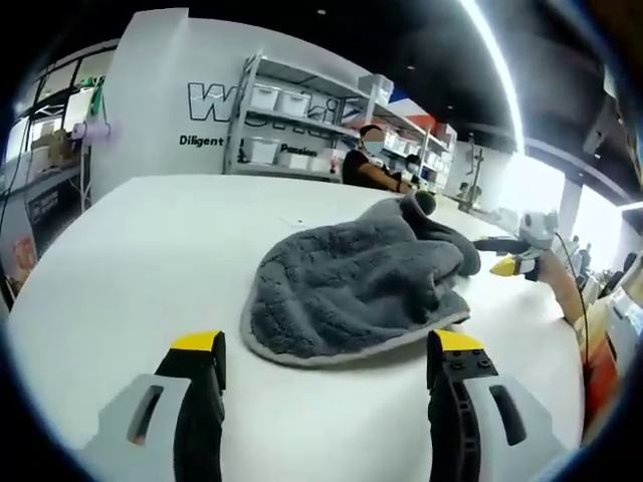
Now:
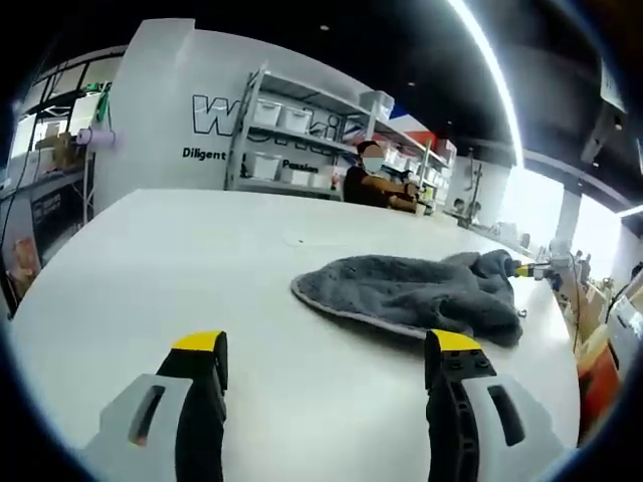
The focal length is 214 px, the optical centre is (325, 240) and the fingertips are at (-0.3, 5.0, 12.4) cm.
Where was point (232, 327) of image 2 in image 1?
[228, 317]
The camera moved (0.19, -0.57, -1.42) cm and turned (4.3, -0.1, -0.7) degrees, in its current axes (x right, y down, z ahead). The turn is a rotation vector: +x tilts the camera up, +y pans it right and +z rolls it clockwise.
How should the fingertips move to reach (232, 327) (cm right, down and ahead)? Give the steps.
Same point in image 1: (228, 317)
Lens distortion: too large to triangulate
Depth ≈ 17.0 cm
Right of the camera ≈ -8.5 cm
Down from the camera ≈ 7.9 cm
Offset = (right, down, depth) − fingertips = (-8.5, 7.9, 17.0) − (-0.3, 5.0, 12.4) = (-8.2, 2.9, 4.6) cm
Would closing now pinch that exact spot? no
